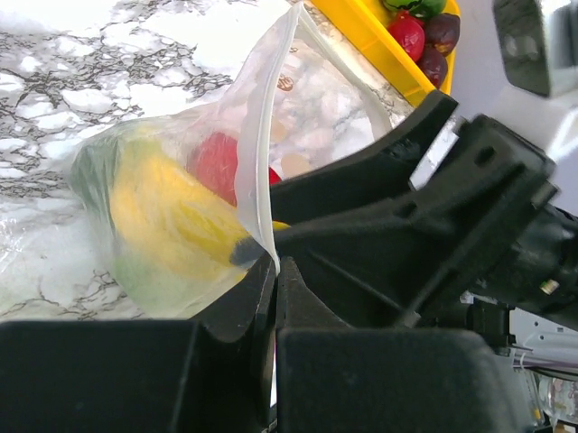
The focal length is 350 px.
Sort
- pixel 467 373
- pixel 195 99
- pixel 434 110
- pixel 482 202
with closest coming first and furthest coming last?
pixel 467 373, pixel 482 202, pixel 434 110, pixel 195 99

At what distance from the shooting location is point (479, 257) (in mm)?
138

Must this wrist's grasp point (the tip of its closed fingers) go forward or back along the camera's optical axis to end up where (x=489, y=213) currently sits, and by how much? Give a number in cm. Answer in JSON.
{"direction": "back", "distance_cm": 2.4}

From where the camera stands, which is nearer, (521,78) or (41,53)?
(521,78)

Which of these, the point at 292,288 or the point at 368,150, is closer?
the point at 292,288

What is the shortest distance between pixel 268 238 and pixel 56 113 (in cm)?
27.1

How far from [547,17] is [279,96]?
36.3 centimetres

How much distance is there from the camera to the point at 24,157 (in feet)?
0.936

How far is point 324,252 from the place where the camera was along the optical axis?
0.501 ft

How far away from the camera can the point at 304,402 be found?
30mm

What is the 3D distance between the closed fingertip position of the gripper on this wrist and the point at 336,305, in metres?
0.037

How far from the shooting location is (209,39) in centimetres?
40.6

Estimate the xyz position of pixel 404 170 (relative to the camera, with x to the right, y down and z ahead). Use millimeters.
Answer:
(60, -27, 189)

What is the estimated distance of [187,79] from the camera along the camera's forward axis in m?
0.383

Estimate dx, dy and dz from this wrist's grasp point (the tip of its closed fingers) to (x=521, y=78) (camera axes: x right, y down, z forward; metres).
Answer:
(0.108, -0.082, 0.005)

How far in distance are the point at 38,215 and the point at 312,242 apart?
25.6 cm

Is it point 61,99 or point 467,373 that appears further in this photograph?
point 61,99

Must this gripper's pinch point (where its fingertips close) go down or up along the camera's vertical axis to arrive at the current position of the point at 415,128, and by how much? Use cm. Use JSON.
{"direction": "up", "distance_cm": 6.6}

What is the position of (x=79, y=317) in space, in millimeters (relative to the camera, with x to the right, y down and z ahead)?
(-180, 83, 298)

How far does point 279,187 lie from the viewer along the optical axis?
199 mm

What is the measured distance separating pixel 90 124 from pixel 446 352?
36.1 centimetres

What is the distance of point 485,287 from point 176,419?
16.6 cm

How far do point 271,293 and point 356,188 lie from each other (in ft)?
0.361

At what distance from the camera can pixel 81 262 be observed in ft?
0.993

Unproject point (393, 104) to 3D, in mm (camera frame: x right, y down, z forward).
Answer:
(182, -209, 629)

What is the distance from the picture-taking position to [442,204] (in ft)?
0.417

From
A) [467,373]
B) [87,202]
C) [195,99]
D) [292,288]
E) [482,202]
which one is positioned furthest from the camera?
[195,99]
